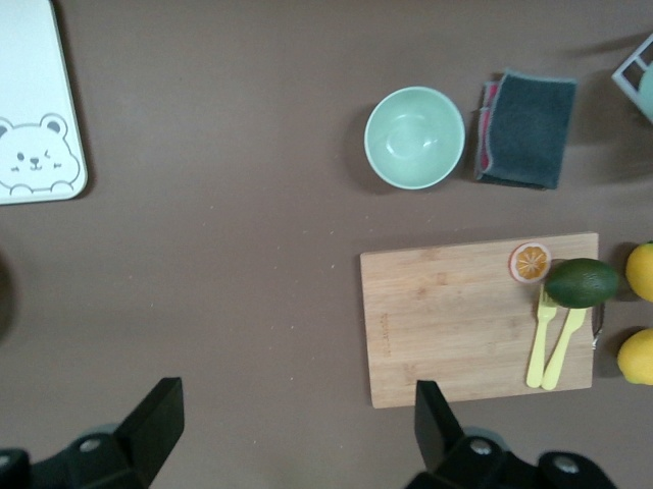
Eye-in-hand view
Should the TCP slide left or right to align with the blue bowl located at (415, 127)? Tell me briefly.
Hmm, right.
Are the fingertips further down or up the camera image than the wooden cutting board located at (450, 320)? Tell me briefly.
In the camera image, the fingertips appear further down.
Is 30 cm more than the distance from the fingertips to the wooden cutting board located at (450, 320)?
no
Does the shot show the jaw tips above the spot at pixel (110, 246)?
No.
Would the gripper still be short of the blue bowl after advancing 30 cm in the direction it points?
yes
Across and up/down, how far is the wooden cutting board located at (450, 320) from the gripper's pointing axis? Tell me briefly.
You'd move 18.7 cm to the right and 9.1 cm down.
